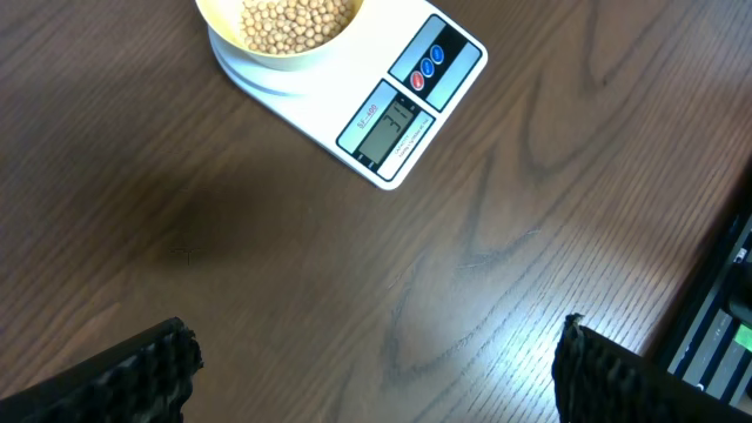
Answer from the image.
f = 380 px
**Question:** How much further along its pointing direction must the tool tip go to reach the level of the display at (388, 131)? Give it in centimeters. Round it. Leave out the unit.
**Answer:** 24

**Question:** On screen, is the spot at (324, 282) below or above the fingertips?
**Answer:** above

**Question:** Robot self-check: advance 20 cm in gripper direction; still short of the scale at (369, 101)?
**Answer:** yes

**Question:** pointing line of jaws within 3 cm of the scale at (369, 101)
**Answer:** yes

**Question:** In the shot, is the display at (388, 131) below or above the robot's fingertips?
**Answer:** above

